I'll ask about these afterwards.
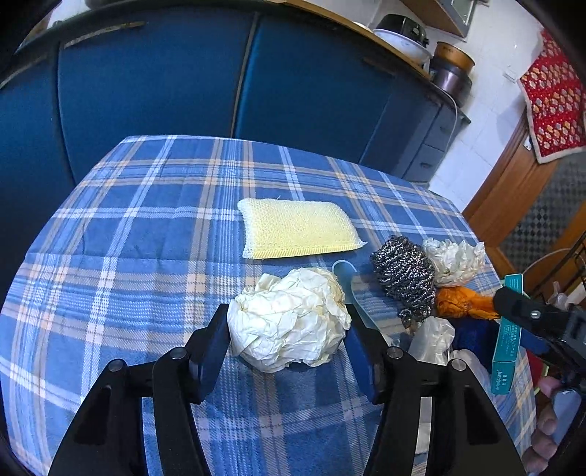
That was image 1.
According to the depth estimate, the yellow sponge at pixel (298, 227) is 15.9 cm from the camera.
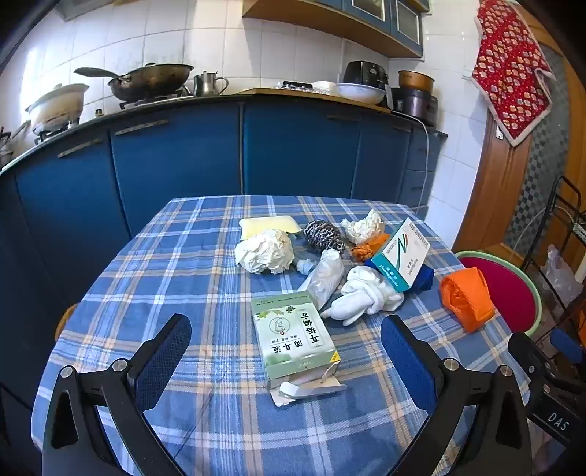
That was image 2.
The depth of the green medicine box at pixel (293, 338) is 17.0 cm.
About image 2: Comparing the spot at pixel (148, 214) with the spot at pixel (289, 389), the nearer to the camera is the spot at pixel (289, 389).
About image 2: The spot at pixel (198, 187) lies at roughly 61.3 cm from the camera.
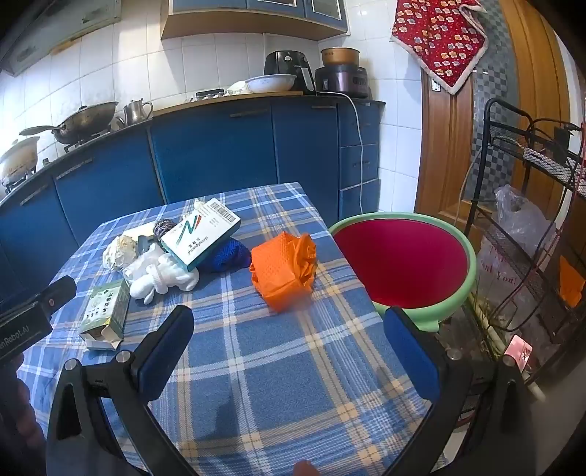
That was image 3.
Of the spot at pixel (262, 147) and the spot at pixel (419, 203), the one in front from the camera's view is the spot at pixel (262, 147).
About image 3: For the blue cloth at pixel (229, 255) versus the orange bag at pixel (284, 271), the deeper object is the blue cloth.
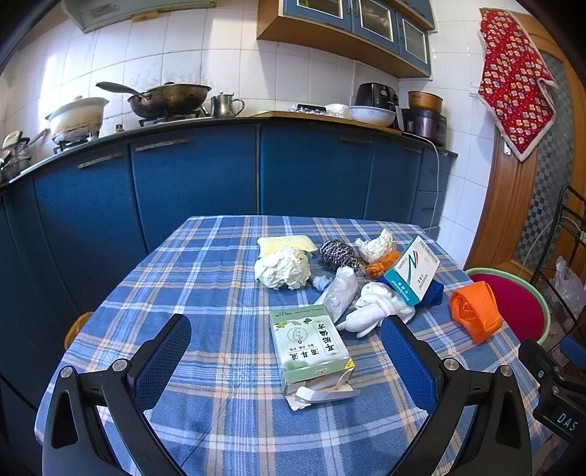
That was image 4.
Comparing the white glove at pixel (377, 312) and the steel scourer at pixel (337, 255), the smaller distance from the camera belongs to the white glove.
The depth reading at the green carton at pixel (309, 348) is 17.6 cm.
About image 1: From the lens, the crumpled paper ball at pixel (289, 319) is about 9.2 cm away.
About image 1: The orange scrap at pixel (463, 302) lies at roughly 14.5 cm from the camera.
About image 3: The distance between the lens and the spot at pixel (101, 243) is 37.3 cm.
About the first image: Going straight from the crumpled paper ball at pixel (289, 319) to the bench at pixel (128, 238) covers 13.5 cm.
